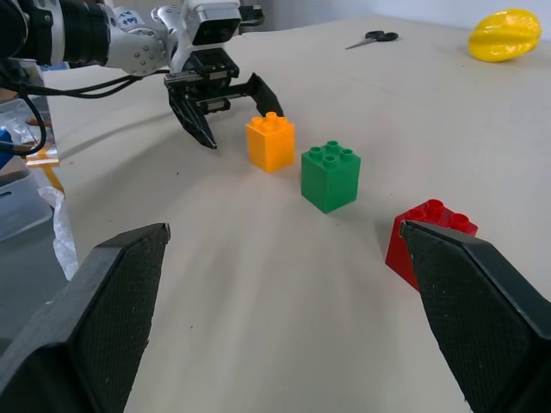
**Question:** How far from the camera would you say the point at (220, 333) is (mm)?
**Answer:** about 184 millimeters

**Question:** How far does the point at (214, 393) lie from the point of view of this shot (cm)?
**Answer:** about 15.8 centimeters

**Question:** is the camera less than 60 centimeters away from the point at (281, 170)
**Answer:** yes

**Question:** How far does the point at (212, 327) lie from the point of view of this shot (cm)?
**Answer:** about 18.7 centimeters

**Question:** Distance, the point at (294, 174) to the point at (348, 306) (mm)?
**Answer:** about 143 millimeters

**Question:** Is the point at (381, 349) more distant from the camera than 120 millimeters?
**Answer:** yes

